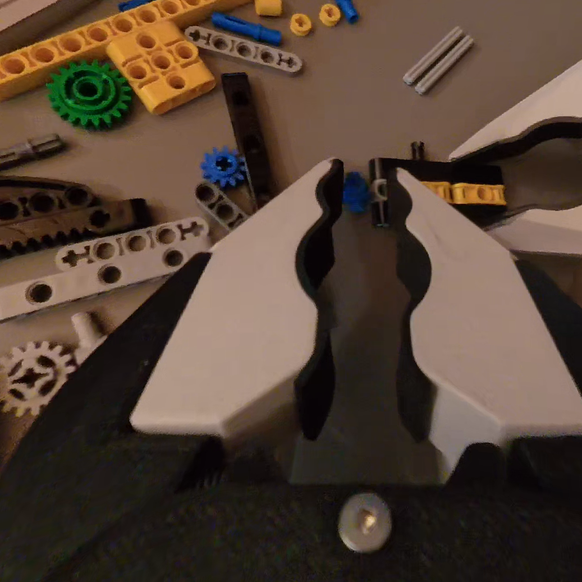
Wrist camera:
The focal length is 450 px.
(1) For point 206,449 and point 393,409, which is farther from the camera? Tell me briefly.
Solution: Point 393,409 is further.
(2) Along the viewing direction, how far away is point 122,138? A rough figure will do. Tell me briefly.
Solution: It's roughly 15 centimeters from the lens.
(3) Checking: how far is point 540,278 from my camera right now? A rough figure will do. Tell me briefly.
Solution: Depth: 8 centimeters.
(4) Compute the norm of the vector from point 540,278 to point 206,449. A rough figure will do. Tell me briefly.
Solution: Around 7 centimeters, point to point.
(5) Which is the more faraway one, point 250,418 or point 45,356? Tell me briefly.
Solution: Point 45,356 lies farther out.
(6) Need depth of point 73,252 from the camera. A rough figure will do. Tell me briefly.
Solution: It's about 14 centimeters away.
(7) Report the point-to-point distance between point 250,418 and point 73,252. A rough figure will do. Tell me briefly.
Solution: Around 9 centimeters, point to point.
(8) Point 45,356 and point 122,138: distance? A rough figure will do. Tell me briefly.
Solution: That's roughly 6 centimeters.
